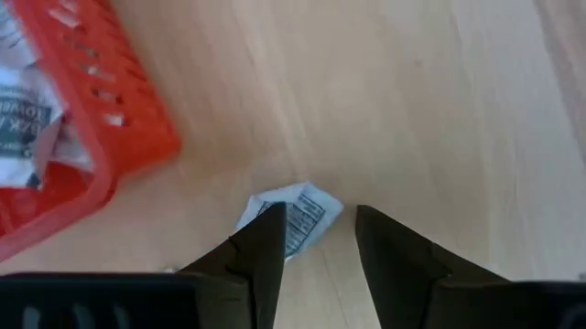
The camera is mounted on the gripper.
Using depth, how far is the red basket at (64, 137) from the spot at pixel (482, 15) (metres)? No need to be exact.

approximately 0.15 m

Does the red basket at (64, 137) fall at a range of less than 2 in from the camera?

no

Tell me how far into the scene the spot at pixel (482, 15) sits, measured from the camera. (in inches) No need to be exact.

approximately 4 in

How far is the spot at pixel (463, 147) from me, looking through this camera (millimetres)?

approximately 99 mm

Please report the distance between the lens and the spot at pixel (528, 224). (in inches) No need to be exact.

approximately 4 in

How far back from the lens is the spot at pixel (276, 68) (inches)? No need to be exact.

approximately 4 in

